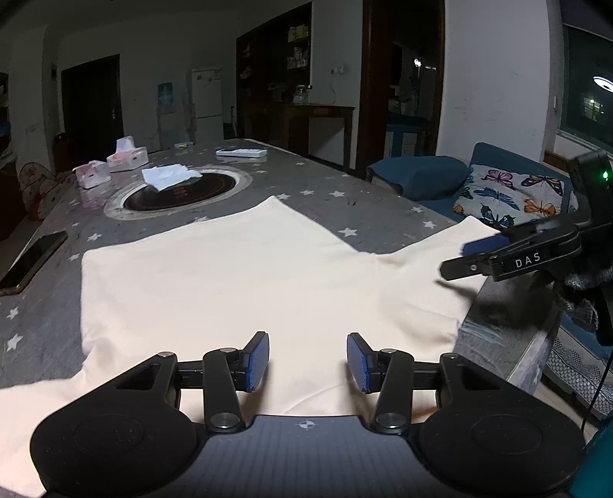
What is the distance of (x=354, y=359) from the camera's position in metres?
0.123

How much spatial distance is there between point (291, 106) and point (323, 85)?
0.853m

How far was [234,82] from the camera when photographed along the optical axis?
4011 mm

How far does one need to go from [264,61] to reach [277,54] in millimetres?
394

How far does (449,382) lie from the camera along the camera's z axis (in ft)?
0.239

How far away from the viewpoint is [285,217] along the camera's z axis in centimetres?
36.3

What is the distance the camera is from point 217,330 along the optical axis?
0.666 feet

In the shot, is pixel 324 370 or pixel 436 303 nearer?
pixel 324 370

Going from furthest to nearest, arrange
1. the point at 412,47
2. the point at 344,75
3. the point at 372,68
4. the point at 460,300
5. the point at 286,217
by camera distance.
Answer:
the point at 412,47
the point at 344,75
the point at 372,68
the point at 286,217
the point at 460,300

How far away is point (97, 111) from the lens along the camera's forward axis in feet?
9.950

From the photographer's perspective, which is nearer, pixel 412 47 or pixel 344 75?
pixel 344 75

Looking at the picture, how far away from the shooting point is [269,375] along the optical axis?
0.562ft

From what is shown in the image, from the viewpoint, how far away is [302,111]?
210.3cm

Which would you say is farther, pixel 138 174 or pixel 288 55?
pixel 288 55

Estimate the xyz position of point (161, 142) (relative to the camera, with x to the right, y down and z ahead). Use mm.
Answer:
(-2423, -2096, 3906)

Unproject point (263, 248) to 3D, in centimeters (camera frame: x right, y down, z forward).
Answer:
(-4.8, -2.2, 30.3)

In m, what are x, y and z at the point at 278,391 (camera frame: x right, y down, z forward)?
(-0.018, 0.073, 0.160)

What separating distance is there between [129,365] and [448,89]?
2.188m

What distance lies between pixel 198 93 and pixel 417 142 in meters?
3.289

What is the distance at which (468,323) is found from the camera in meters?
0.219

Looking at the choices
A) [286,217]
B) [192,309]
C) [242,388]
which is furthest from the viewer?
[286,217]

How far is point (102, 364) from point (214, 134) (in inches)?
185.41

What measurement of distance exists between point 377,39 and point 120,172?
7.940ft
